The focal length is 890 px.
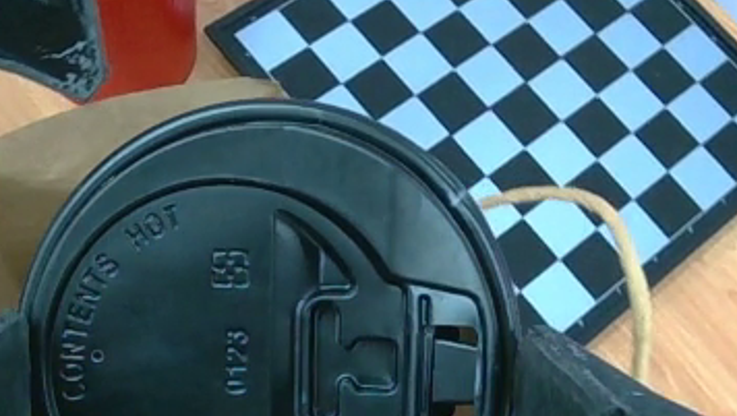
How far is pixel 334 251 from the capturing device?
0.143 metres

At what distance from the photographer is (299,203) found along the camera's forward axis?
5.64 inches

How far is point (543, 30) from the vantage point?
64.6cm

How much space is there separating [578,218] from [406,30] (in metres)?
0.175

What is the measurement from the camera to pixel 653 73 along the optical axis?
0.649m

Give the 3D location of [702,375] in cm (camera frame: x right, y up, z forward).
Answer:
(21.6, -10.9, 58.8)

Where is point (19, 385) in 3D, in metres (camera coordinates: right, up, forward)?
(-0.055, -0.028, 0.137)

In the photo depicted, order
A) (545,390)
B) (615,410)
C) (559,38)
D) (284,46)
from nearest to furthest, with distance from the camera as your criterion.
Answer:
(615,410)
(545,390)
(284,46)
(559,38)

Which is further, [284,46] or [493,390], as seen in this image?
[284,46]

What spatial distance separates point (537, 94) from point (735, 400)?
0.785ft

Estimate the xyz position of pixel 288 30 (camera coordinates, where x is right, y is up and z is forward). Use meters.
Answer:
(-0.055, 0.121, 0.609)

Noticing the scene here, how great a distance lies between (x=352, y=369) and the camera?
14.0cm

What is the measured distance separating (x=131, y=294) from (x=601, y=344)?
1.578 ft

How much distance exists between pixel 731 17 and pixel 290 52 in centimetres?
34.6

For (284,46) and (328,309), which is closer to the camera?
(328,309)

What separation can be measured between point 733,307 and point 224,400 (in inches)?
21.42

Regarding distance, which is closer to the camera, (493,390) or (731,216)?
(493,390)

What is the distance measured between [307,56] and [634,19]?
24.5cm

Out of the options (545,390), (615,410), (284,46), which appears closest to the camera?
(615,410)

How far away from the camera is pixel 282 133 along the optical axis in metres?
0.145

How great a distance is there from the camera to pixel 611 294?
577 mm

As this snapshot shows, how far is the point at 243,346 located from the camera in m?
0.140

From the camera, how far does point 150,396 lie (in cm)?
13.9
